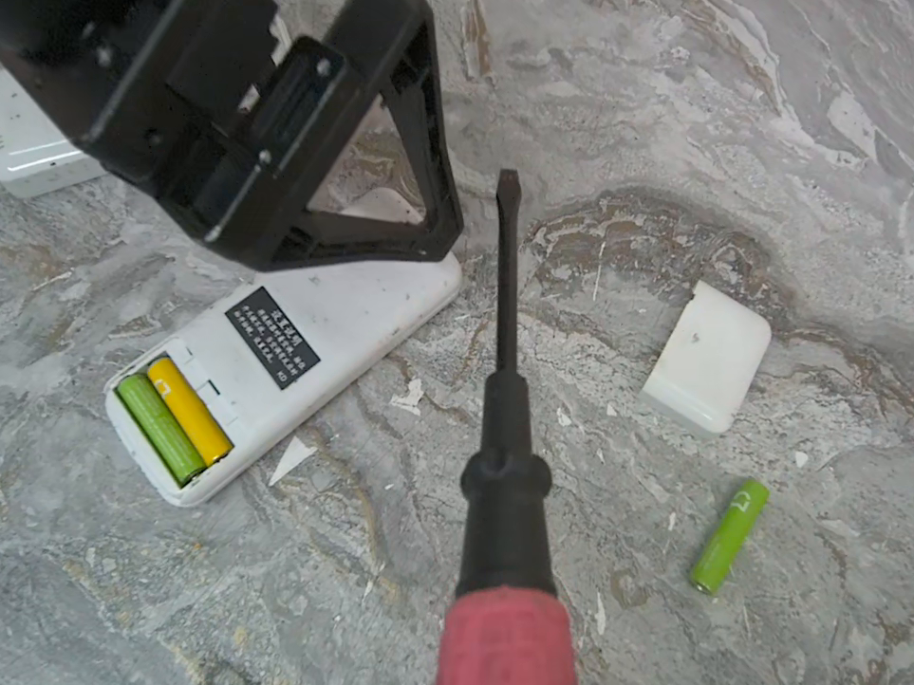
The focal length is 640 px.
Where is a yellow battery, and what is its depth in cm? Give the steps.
Position in the image: (189, 411)
Endpoints: (156, 362), (221, 457)
Size in pixels = √((221 - 156)² + (457 - 362)²) = 115 px
Real size ≈ 4.1 cm
Depth = focal length × real size / size in pixels = 640 × 4.1 / 115 = 22.8 cm
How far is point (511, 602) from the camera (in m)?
0.086
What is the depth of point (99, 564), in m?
0.224
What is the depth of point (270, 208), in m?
0.137
